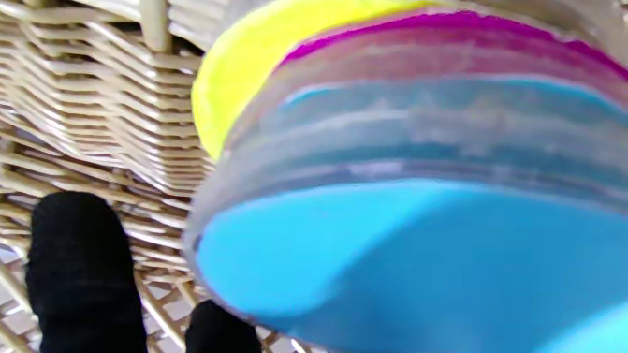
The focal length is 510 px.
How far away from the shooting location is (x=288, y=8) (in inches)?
3.09

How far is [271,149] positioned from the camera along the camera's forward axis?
57 mm

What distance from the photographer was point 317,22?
7.9cm

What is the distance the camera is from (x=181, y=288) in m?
0.17

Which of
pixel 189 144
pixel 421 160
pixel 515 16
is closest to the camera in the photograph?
pixel 421 160

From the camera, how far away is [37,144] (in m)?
0.15

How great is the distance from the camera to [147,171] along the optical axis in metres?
0.16

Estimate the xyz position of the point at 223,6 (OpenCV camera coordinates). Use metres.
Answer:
(-0.017, -0.032, 0.105)

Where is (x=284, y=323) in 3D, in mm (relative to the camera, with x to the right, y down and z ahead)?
(-4, 23, 78)

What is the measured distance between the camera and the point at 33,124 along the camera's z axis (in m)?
0.15

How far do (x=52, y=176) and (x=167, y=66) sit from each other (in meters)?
0.07

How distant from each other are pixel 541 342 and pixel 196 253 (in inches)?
1.96

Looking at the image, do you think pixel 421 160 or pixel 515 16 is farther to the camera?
pixel 515 16

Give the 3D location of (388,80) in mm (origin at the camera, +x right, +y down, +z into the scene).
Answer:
(9, -11, 59)

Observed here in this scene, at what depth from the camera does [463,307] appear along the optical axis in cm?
6.5

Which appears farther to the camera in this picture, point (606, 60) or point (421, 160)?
point (606, 60)

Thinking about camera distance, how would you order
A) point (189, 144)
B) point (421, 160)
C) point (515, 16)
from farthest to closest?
point (189, 144), point (515, 16), point (421, 160)

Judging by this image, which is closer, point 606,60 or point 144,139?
point 606,60

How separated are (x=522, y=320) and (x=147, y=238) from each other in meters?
0.13

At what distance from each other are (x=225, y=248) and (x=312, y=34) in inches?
1.39

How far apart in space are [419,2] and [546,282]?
0.136ft

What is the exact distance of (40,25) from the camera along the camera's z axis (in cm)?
11.6

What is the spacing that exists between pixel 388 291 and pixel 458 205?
0.02 meters
